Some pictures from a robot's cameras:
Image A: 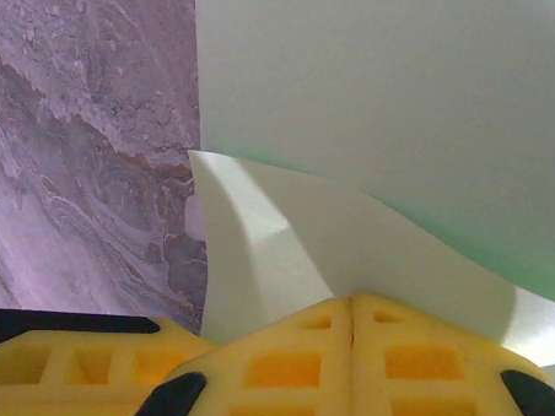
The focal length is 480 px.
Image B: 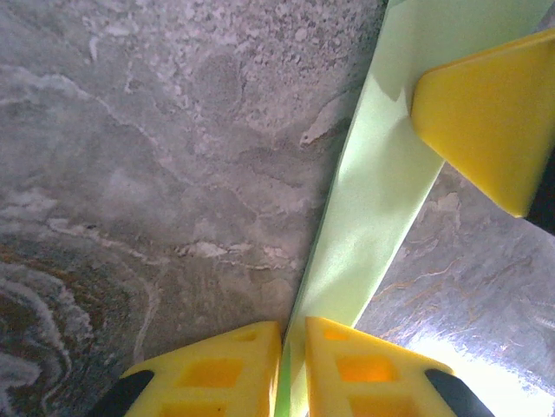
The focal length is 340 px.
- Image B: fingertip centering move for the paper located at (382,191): right 2.7 centimeters; up 3.4 centimeters
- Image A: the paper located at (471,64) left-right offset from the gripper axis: right 1.7 centimeters
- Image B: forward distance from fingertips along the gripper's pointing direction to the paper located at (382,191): 2.1 centimeters
